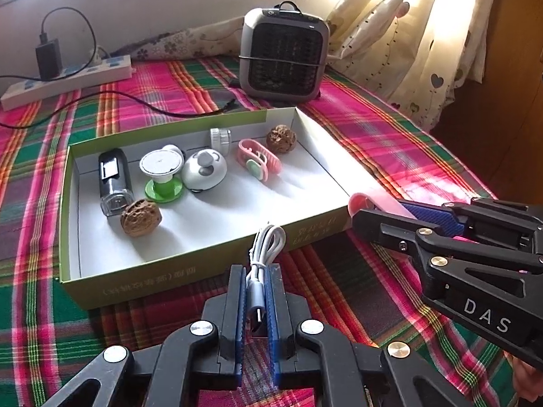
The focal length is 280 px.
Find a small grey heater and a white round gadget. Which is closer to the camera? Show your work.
Small grey heater: pixel (282, 55), depth ~ 33.4 cm
White round gadget: pixel (204, 169), depth ~ 22.6 cm
Compare the depths: 22.6 < 33.4
Answer: white round gadget
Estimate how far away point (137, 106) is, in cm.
33.6
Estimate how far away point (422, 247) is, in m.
0.106
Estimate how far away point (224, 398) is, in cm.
12.6
